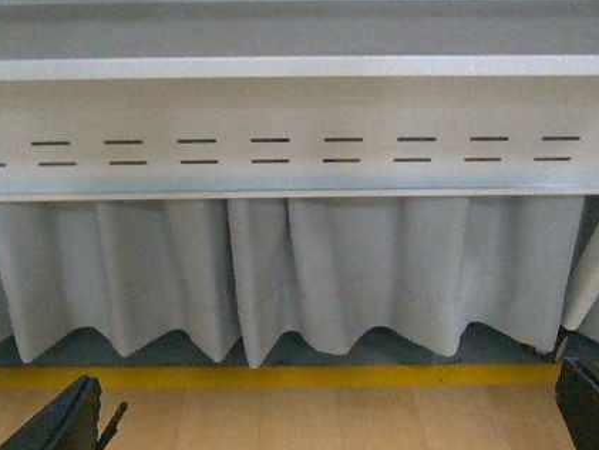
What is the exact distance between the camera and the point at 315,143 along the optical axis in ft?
2.328

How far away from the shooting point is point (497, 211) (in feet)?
2.530

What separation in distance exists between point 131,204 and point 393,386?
0.492 metres

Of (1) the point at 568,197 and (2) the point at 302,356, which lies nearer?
(1) the point at 568,197

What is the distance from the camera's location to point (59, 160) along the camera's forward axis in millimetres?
697

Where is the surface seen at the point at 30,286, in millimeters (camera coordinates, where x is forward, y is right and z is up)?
(784, -386, -89)

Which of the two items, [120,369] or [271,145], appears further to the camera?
[120,369]

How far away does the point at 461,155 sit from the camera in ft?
2.390

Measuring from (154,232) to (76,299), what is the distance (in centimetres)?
17.8

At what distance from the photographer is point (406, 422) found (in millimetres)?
837

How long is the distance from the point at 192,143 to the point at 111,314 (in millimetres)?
303

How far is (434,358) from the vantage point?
0.957 metres

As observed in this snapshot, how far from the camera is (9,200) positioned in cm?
71.4

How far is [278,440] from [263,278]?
23.4cm

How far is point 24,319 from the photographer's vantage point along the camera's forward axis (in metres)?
0.783

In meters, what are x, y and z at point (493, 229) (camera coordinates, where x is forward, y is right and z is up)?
(0.792, 0.263, -0.008)

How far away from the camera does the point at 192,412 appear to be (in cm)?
83.7

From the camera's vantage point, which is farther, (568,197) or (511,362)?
(511,362)

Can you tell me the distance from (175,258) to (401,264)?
33.6cm

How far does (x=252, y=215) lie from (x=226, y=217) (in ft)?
0.171

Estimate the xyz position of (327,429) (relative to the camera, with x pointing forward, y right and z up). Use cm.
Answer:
(82.1, 4.1, -30.0)
